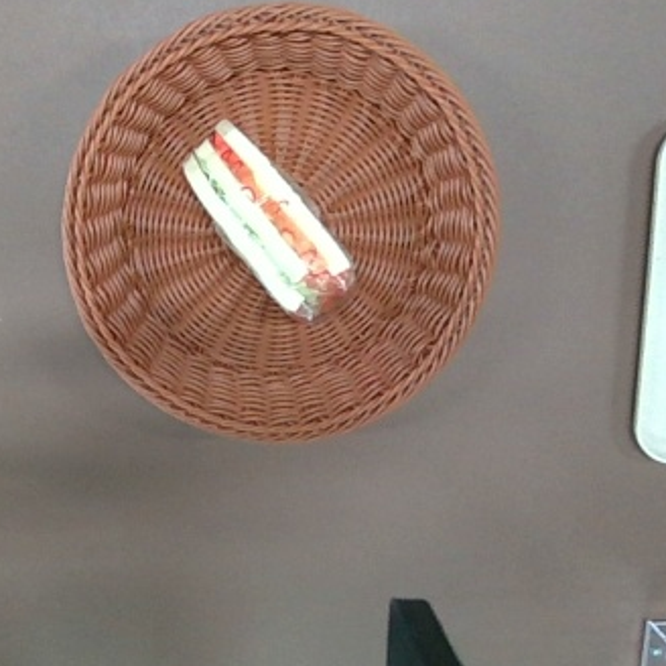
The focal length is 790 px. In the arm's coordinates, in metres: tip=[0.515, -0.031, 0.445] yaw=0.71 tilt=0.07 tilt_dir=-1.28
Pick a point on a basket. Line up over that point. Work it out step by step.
Basket: at (155, 338)
Going straight down, the gripper lands at: (218, 293)
Gap right in the picture ≈ -0.047 m
Gap up in the picture ≈ -0.031 m
Picture right, in the arm's axes = (cos(yaw), sin(yaw)) = (cos(0.71), sin(0.71)) = (0.758, 0.652)
Picture up, in the arm's axes = (-sin(yaw), cos(yaw)) = (-0.652, 0.758)
Move = gap right × picture right + gap up × picture up = -0.047 × (0.758, 0.652) + (-0.031) × (-0.652, 0.758) = (-0.015, -0.054) m
New position = tip + move = (0.515, -0.031) + (-0.015, -0.054) = (0.500, -0.085) m
Distance to move = √((-0.015)² + (-0.054)²) = 0.056 m
Lined up to begin with (within 0.02 m)? 0.056 ≥ 0.02, so no
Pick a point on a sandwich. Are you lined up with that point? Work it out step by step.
Sandwich: at (267, 216)
Going straight down, the gripper lands at: (218, 293)
Gap right in the picture ≈ 0.033 m
Gap up in the picture ≈ 0.061 m
Picture right, in the arm's axes = (cos(yaw), sin(yaw)) = (cos(0.71), sin(0.71)) = (0.758, 0.652)
Picture up, in the arm's axes = (-sin(yaw), cos(yaw)) = (-0.652, 0.758)
Move = gap right × picture right + gap up × picture up = 0.033 × (0.758, 0.652) + 0.061 × (-0.652, 0.758) = (-0.015, 0.068) m
New position = tip + move = (0.515, -0.031) + (-0.015, 0.068) = (0.500, 0.037) m
Distance to move = √((-0.015)² + 0.068²) = 0.070 m
Lined up (within 0.02 m)? 0.070 ≥ 0.02, so no
